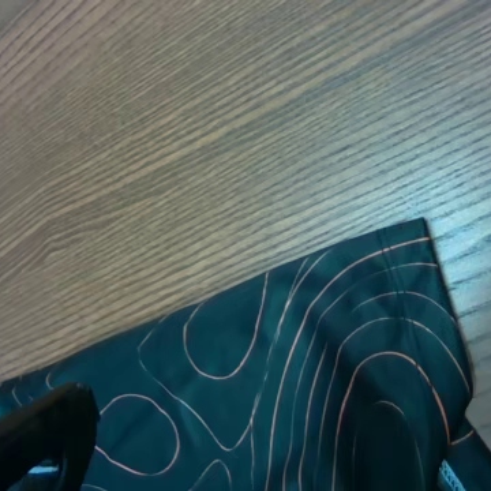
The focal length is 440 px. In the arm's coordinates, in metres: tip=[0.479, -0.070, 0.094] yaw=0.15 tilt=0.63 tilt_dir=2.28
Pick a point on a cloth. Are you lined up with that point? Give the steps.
Cloth: at (292, 388)
Spot straight below the gripper: (385, 347)
Error right in the picture ≈ -0.044 m
Error up in the picture ≈ -0.021 m
Picture right, in the arm's axes = (cos(yaw), sin(yaw)) = (cos(0.15), sin(0.15)) = (0.989, 0.149)
Picture up, in the arm's axes = (-sin(yaw), cos(yaw)) = (-0.149, 0.989)
Move = error right × picture right + error up × picture up = -0.044 × (0.989, 0.149) + (-0.021) × (-0.149, 0.989) = (-0.040, -0.027) m
Goal = tip + move = (0.479, -0.070) + (-0.040, -0.027) = (0.439, -0.097) m
Distance to move = √((-0.040)² + (-0.027)²) = 0.048 m
Lined up (within 0.02 m)? 0.048 ≥ 0.02, so no
